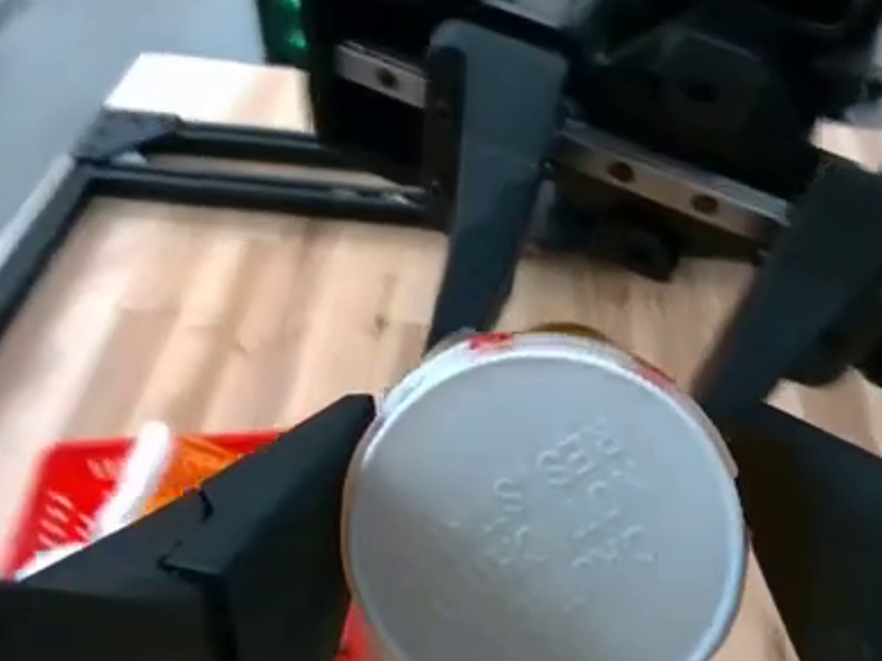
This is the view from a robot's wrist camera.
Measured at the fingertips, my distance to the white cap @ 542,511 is 1 in.
